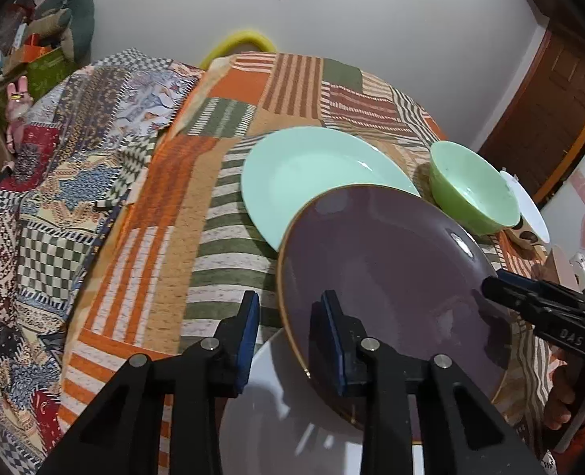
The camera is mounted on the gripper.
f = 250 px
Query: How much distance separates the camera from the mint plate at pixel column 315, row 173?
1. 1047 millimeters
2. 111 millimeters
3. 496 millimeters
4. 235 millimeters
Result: 4
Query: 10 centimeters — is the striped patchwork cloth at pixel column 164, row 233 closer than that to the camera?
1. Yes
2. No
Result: 2
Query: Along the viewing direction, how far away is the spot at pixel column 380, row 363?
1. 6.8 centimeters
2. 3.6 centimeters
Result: 1
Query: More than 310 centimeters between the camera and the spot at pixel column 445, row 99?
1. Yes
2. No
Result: 2
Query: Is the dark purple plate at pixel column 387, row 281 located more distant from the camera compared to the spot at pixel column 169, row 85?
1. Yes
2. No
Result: 2
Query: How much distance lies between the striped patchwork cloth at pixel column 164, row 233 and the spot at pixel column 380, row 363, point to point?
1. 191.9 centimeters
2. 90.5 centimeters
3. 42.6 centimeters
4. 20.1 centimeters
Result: 4
